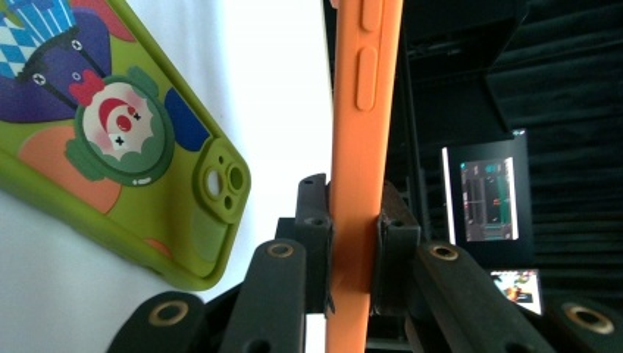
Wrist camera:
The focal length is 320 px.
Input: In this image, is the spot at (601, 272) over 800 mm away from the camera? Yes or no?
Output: Yes
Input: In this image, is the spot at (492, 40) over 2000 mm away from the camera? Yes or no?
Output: No
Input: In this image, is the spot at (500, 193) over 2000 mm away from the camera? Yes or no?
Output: No
